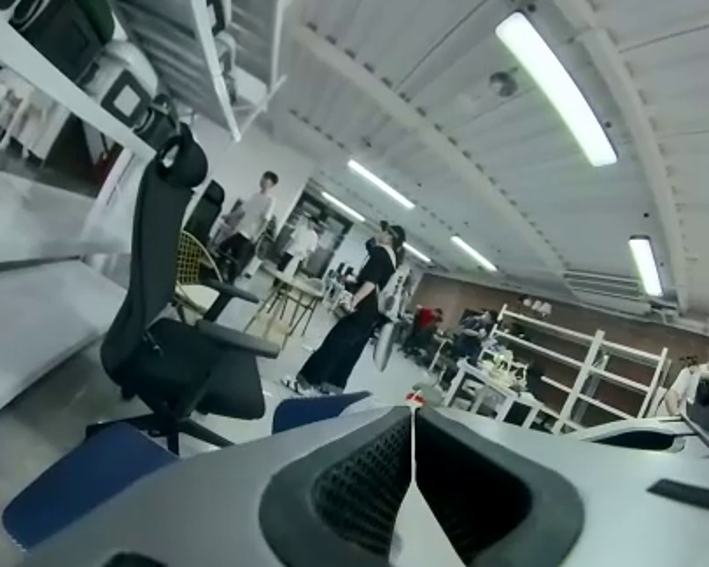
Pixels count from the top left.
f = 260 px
In three-dimensional space, how far apart are pixel (216, 63) and pixel (356, 221)? Answer in centimeters.
They're about 401cm apart.
depth of pixel (216, 63)
Answer in centimeters.
Around 83cm.
Next: pixel (356, 221) or pixel (594, 240), which is closer to the camera?
I'd say pixel (594, 240).
Let me know the depth of pixel (322, 193). Answer in centimeters.
About 478cm.
For this image, determine the depth of pixel (291, 116). Answer in centimeters.
The camera is 402cm from pixel (291, 116).
Depth estimate for pixel (415, 149), please. Answer in centimeters.
I'd estimate 314cm.
camera to pixel (624, 156) distance pls
Answer in centimeters.
Looks like 130cm.
